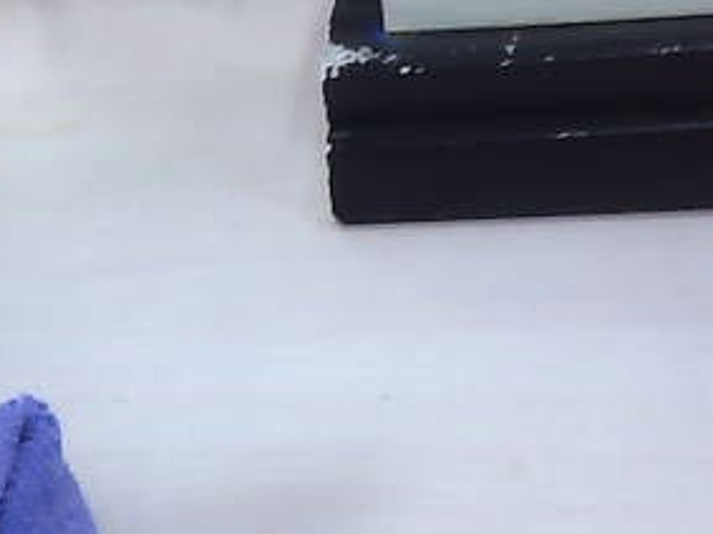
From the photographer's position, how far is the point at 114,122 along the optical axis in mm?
447

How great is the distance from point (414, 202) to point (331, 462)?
0.358 ft

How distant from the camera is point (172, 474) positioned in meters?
0.28

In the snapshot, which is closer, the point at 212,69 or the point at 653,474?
the point at 653,474

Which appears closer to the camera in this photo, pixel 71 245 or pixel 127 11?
pixel 71 245

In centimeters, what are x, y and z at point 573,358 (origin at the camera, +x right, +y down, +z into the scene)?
(5.7, 2.4, 30.5)

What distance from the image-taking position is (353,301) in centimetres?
33.5

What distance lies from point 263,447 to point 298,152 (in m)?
0.15

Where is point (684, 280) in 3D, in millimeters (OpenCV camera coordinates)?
(92, 4, 327)

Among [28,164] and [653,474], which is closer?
[653,474]

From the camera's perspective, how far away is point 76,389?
1.030ft

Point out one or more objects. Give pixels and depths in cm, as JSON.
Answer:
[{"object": "table", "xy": [623, 517], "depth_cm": 25.7}]

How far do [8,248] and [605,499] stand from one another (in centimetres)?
21.8

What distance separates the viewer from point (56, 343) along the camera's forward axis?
1.092 ft

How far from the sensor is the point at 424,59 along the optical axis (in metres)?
0.35

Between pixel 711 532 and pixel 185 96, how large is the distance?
282 mm

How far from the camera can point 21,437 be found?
0.21 metres

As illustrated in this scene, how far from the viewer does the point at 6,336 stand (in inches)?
13.29
